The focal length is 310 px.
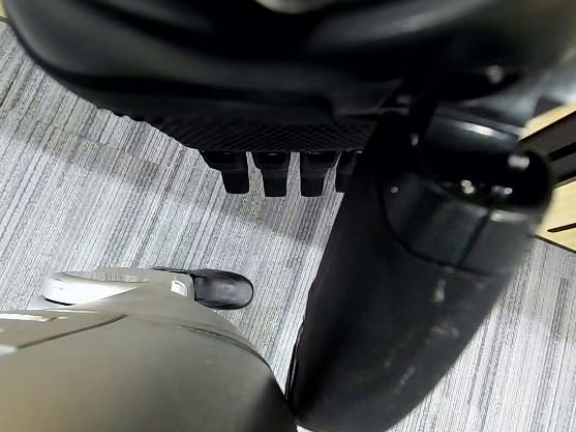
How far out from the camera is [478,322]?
0.051 meters

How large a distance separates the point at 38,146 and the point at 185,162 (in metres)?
0.262

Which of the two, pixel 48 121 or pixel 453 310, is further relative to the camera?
pixel 48 121

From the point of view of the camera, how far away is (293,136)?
0.075 meters

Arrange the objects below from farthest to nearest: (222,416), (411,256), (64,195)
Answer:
(64,195), (222,416), (411,256)

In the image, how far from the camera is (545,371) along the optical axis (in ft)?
2.130

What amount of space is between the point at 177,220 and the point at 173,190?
2.30 inches

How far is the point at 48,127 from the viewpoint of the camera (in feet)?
1.990

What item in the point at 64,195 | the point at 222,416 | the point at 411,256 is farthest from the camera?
the point at 64,195

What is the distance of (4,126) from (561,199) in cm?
96.7

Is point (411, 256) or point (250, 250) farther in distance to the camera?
point (250, 250)

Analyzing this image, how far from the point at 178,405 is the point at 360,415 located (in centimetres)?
4.3

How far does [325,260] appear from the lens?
6.2 centimetres

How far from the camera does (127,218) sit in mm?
589

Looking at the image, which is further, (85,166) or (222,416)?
(85,166)

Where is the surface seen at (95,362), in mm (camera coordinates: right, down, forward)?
(-52, 40, 84)

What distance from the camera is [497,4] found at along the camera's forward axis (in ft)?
0.126

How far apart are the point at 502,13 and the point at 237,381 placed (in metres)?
0.100

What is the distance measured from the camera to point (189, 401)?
0.246 ft

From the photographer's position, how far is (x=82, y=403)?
6.8 centimetres

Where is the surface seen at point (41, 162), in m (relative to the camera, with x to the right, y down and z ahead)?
(-0.448, -0.097, 0.595)

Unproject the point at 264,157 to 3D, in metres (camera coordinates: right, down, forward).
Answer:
(-0.010, -0.026, 0.144)

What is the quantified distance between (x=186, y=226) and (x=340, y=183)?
0.491 m
